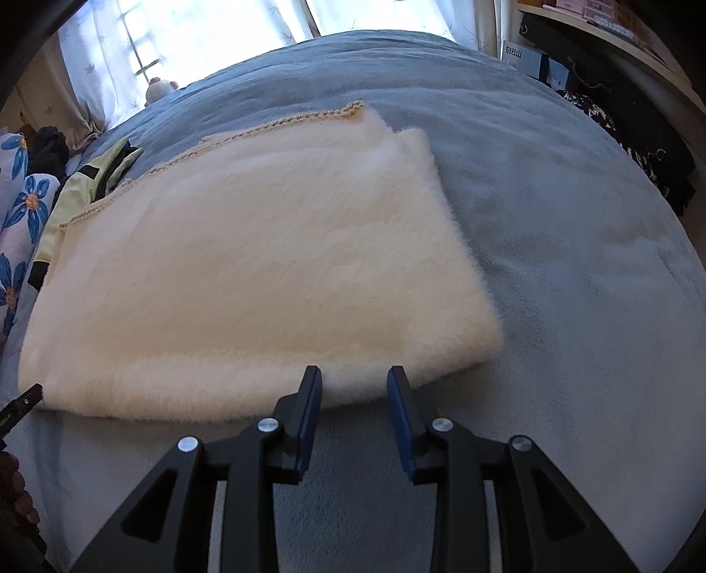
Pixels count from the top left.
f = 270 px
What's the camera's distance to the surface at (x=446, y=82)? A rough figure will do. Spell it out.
three hundred twenty-one millimetres
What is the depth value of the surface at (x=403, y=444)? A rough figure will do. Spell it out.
seventy-nine millimetres
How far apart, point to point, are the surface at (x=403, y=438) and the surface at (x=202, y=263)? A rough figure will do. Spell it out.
one hundred fifty-five millimetres
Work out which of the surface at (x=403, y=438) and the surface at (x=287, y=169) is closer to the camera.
the surface at (x=403, y=438)
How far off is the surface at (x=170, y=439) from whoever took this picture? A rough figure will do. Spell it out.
one hundred twenty-nine millimetres
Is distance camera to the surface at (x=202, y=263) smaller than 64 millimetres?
no
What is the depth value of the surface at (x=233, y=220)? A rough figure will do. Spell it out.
one hundred seventy-one millimetres
